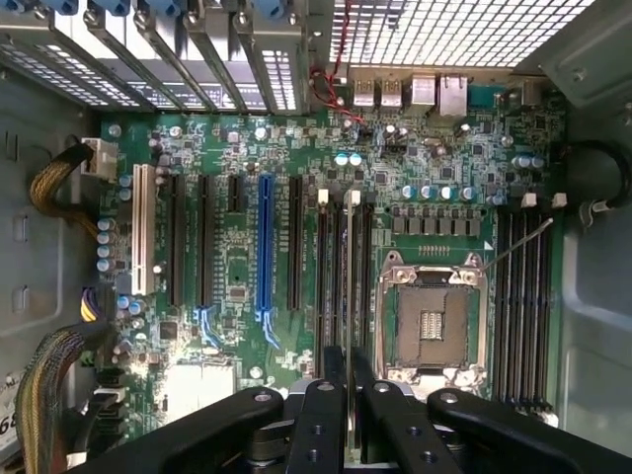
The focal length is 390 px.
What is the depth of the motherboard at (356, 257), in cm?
27.1
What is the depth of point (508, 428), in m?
0.086
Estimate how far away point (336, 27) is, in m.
0.184
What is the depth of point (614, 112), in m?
0.219
